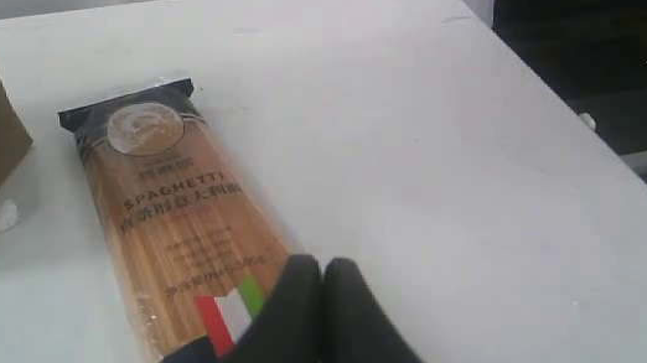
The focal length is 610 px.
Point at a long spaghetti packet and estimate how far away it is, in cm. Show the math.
Pixel: (200, 255)
Edges: (115, 261), (262, 213)
Span in the image = √((262 - 115)² + (261 - 213)²) = 155 px
Actual span ≈ 8.4 cm
Distance from the camera = focal length × actual span / span in the image = 610 × 8.4 / 155 = 33.1 cm
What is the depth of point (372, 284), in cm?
33.3
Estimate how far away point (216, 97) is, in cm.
50.9
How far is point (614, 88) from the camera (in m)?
1.943
